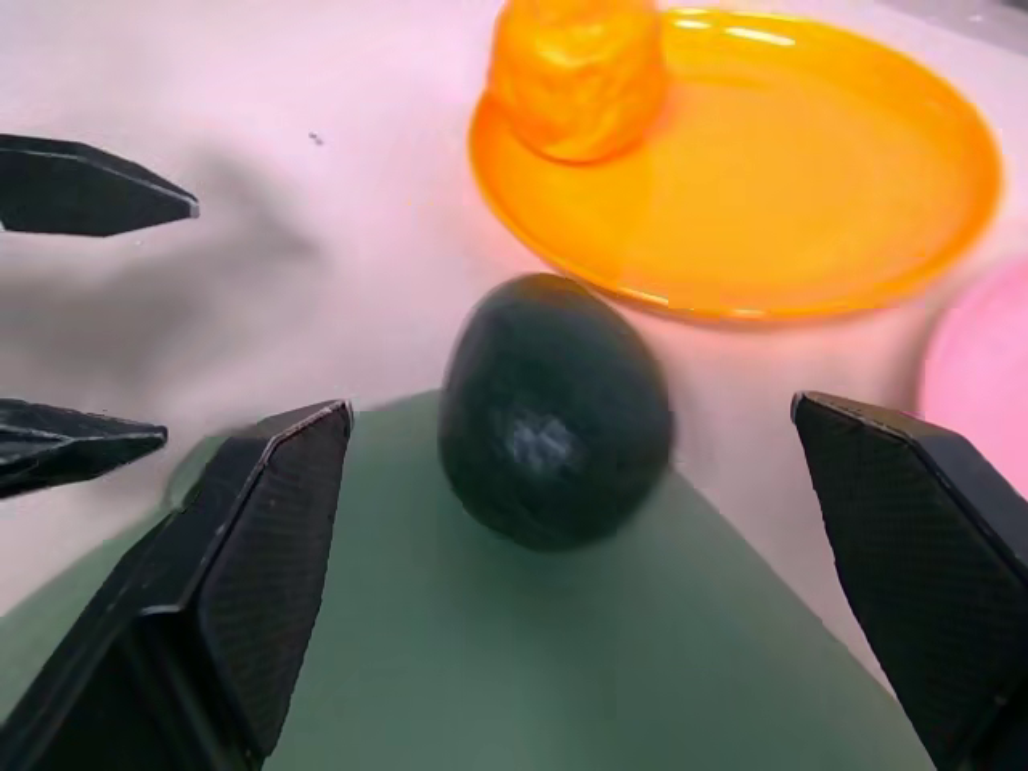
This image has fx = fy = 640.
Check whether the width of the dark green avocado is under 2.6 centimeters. No
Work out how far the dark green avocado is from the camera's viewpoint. About 13.8 centimeters
